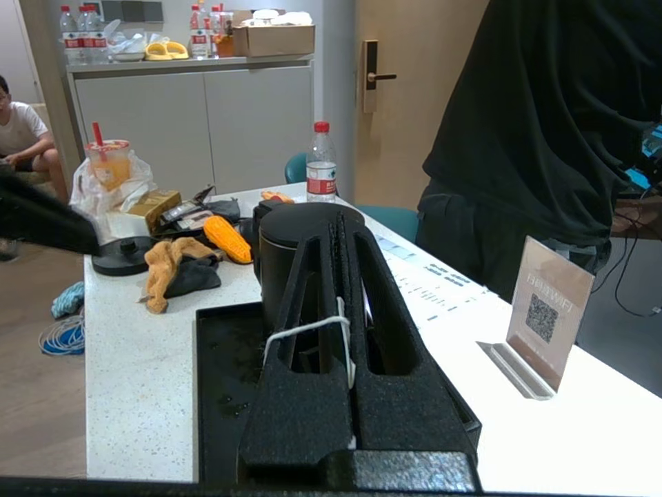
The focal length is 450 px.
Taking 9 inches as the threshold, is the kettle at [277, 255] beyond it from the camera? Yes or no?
yes
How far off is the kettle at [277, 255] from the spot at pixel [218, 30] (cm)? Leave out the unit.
185.5
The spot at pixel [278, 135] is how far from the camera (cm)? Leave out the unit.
215.9
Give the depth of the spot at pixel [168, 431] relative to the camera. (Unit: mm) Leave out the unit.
477
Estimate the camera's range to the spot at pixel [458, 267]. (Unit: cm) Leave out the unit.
91.8
